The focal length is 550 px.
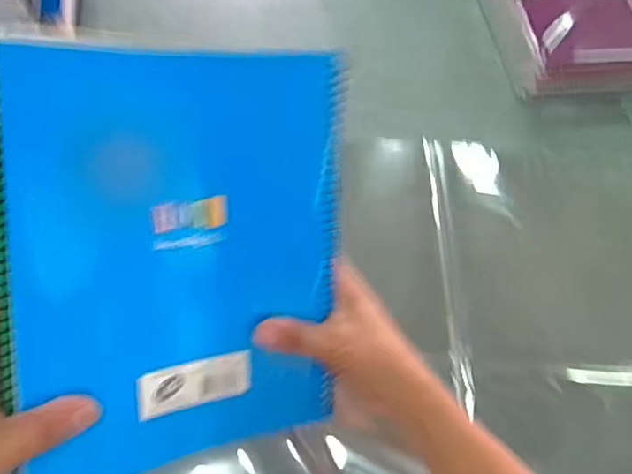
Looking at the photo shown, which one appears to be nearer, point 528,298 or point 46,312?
point 46,312

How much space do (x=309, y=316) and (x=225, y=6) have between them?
47.6cm

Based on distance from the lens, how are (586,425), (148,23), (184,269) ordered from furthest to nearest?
(148,23) → (586,425) → (184,269)

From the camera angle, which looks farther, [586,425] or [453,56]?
[453,56]

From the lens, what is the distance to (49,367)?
0.30 meters

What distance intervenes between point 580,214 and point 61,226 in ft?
1.79

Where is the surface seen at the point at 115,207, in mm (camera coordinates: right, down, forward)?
(-116, -17, 309)

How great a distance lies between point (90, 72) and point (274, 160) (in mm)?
122

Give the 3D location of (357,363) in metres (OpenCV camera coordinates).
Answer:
(0.024, 0.079, 0.366)

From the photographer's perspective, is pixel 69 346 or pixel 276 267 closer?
pixel 69 346

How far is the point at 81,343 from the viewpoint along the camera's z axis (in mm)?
305

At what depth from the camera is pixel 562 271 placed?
0.61 m

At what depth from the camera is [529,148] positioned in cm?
65.4

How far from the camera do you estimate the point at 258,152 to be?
0.34 metres

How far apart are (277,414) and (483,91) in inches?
18.46

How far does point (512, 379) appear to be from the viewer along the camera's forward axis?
560 millimetres

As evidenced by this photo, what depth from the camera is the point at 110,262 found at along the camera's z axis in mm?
310

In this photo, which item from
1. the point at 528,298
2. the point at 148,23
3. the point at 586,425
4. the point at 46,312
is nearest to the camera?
the point at 46,312

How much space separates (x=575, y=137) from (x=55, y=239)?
1.942 ft

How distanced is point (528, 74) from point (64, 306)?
57.5cm

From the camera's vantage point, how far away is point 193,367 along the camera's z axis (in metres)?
0.35

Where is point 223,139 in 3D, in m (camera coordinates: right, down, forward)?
(-0.058, -0.061, 0.337)

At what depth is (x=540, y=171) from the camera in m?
0.65
